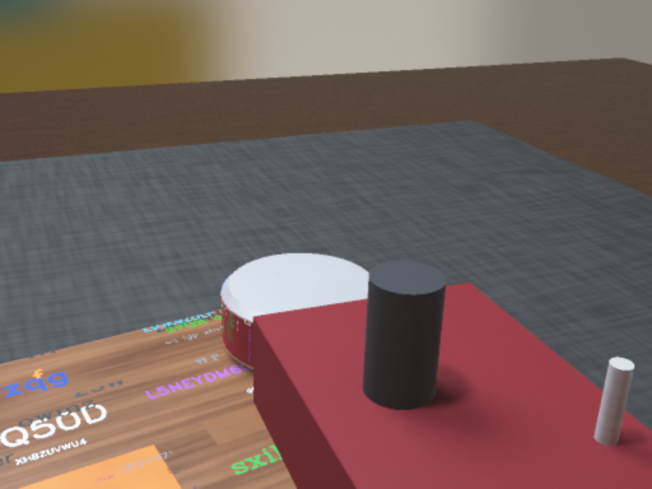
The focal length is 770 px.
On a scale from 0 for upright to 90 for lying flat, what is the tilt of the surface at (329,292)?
approx. 90°

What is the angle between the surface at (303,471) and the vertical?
approx. 0°

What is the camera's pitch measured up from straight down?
approx. 67°

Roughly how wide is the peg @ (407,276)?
approx. 0.03 m

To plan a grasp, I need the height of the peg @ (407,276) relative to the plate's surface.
approx. 0.05 m

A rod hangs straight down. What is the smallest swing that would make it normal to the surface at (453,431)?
approx. 0°

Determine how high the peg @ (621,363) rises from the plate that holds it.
approx. 0.03 m

